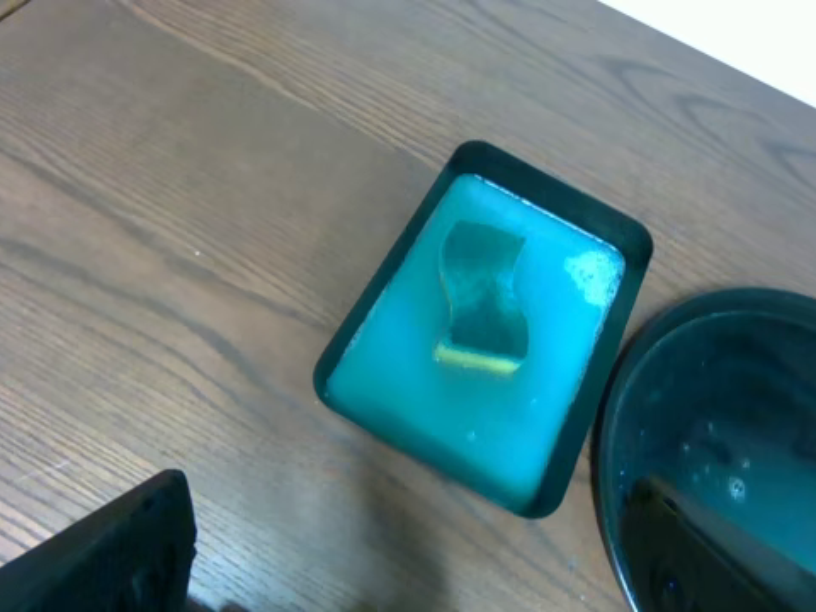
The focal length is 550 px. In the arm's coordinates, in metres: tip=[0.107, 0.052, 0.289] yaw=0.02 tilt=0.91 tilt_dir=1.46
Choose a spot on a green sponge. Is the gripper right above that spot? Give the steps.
Green sponge: at (485, 340)
Where the gripper would land: (331, 550)
Offset right in the image ≈ 0.103 m
Offset up in the image ≈ 0.145 m
Image right, in the arm's axes = (cos(yaw), sin(yaw)) = (cos(0.02), sin(0.02)) = (1.000, 0.020)
Image up, in the arm's axes = (-sin(yaw), cos(yaw)) = (-0.020, 1.000)
Move = offset right · image right + offset up · image up = 0.103 · (1.000, 0.020) + 0.145 · (-0.020, 1.000) = (0.100, 0.147) m
New position = tip + move = (0.107, 0.052) + (0.100, 0.147) = (0.207, 0.199) m
Distance to move = √(0.100² + 0.147²) = 0.178 m
Lined up (within 0.02 m)? 0.178 ≥ 0.02, so no
